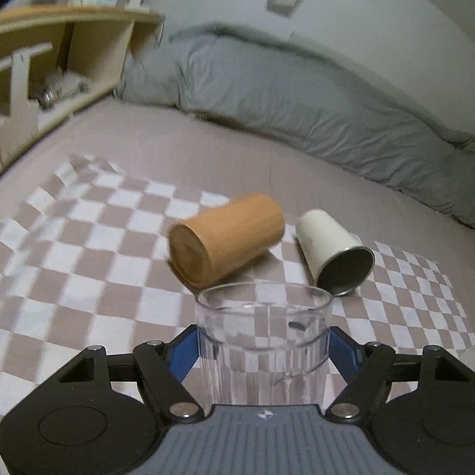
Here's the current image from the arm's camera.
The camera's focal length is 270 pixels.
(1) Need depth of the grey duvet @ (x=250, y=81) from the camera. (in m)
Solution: 0.750 meters
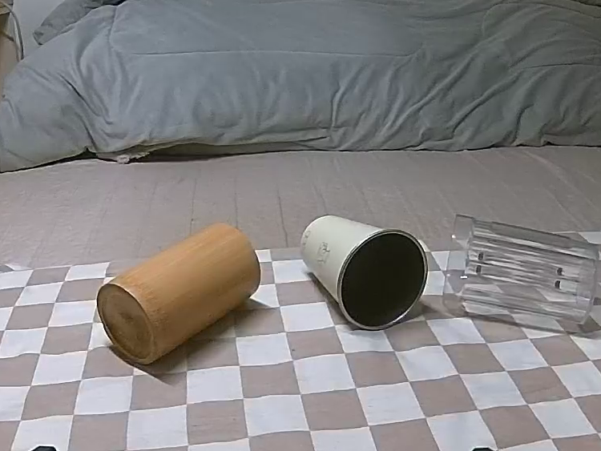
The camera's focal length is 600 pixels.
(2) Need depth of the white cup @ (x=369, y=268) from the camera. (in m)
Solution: 0.475 meters
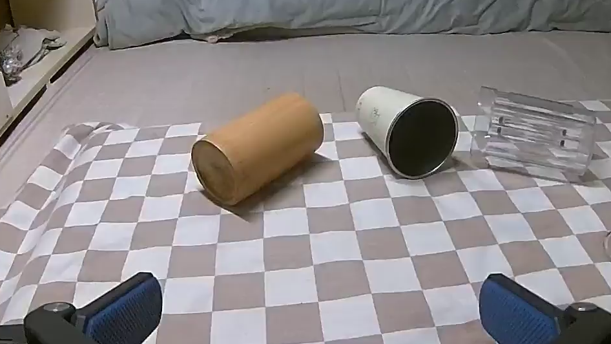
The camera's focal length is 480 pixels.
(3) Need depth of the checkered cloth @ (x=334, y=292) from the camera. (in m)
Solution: 0.361 meters
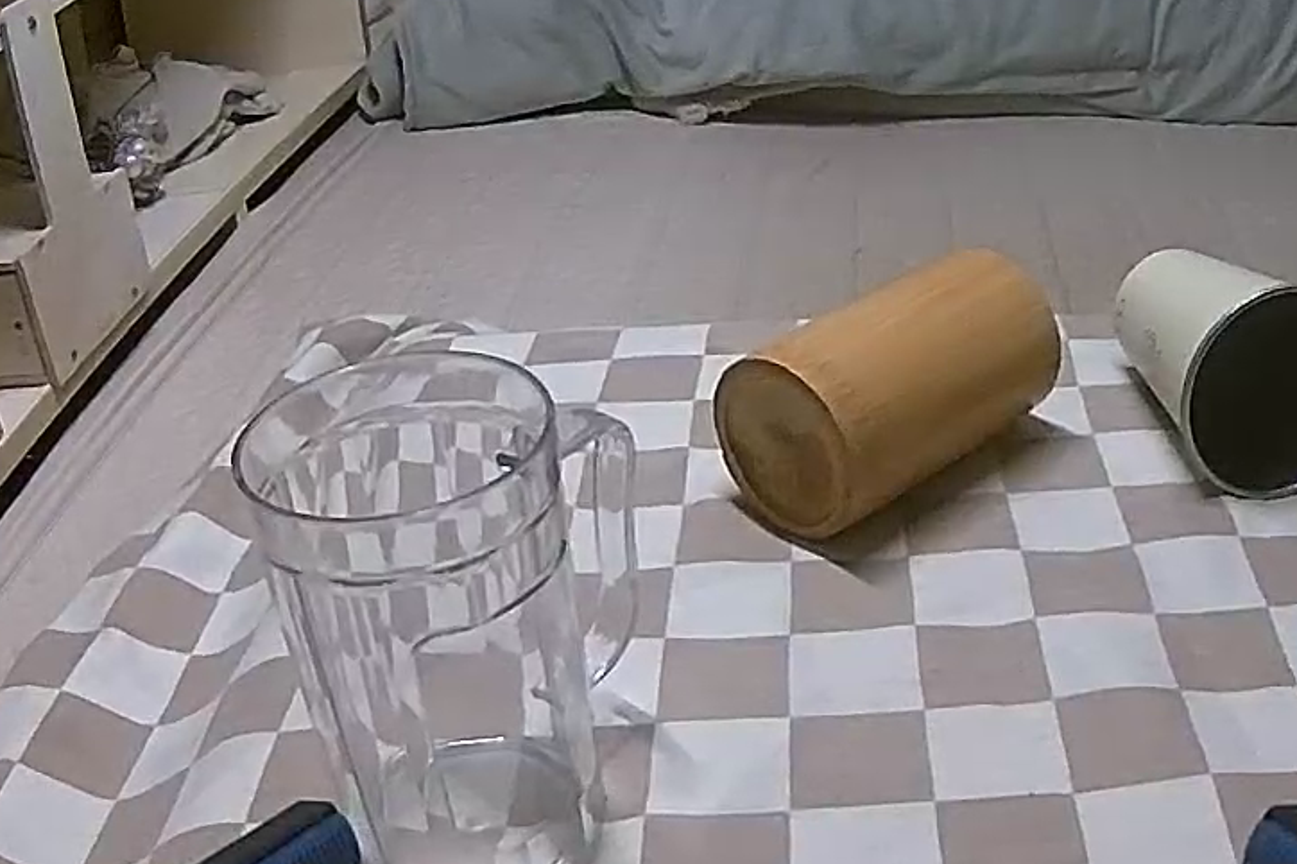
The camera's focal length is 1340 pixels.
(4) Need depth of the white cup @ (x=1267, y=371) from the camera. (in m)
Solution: 0.478 meters
